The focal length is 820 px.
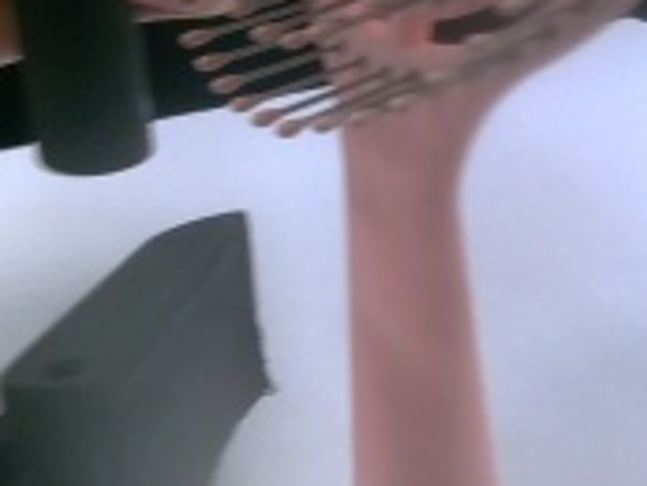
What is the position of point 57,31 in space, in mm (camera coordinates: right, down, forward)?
(-52, -42, 174)

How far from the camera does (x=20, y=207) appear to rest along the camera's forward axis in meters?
0.45

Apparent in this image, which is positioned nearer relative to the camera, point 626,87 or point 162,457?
point 162,457

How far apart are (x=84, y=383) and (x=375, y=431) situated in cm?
6.9

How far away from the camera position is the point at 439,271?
12.2cm

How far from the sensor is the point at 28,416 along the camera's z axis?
72mm

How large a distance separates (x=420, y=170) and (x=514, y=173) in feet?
0.97

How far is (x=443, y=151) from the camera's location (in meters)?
0.12

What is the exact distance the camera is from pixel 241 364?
0.314 feet

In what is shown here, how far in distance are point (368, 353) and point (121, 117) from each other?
3.37 inches

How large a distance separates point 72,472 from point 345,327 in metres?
0.24

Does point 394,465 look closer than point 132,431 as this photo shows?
No

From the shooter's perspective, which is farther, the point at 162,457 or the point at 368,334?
the point at 368,334

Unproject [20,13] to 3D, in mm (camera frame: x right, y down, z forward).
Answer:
(-60, -47, 178)

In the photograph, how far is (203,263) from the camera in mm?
89

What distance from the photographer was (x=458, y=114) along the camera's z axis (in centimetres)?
11.2

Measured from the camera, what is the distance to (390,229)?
0.12 meters

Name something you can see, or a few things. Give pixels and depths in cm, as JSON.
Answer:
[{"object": "brush handle", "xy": [416, 375], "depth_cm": 12.6}]
